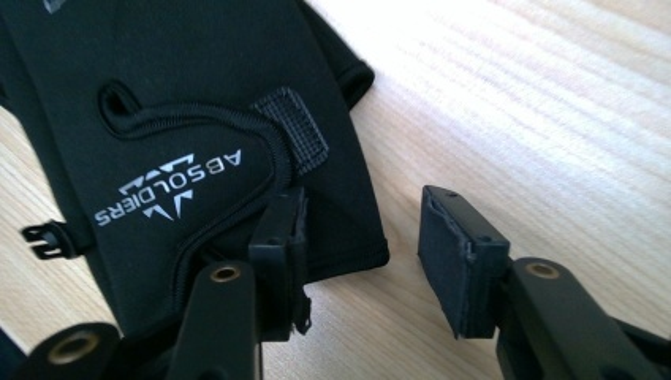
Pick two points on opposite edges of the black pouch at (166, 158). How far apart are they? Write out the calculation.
Actual size ≈ 10.0 cm
Endpoints: (45, 169), (356, 142)
Size in the image = √((356 − 45)² + (169 − 142)²) = 312 px
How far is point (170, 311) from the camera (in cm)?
8.7
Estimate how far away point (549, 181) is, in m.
0.107
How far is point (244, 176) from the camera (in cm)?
9.7
